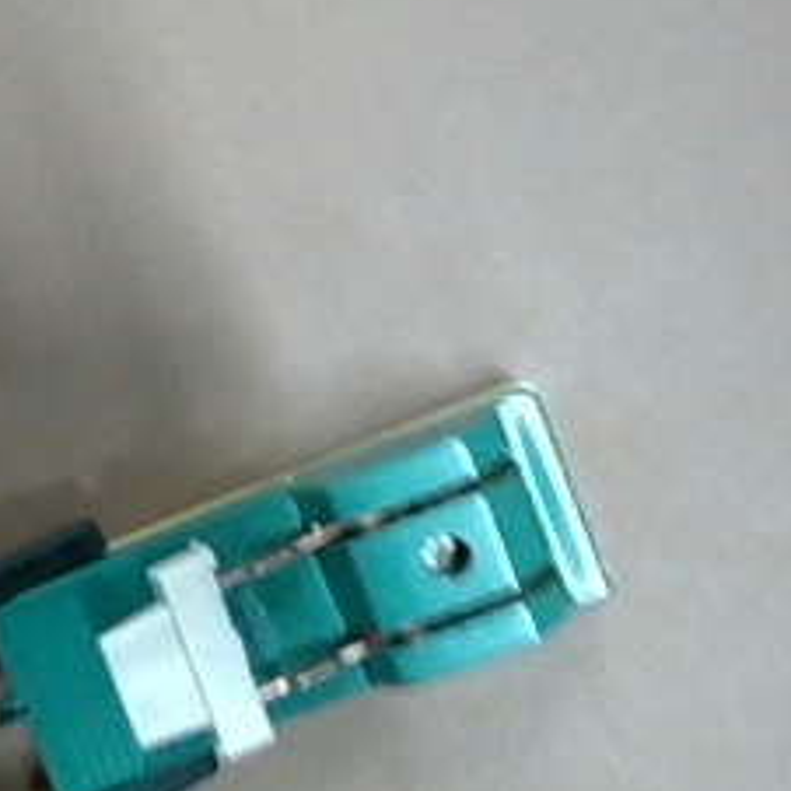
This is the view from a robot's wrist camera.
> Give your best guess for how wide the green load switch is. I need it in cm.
4.4 cm.
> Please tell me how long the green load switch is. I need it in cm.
12.3 cm.
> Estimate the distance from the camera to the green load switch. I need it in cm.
25.1 cm.
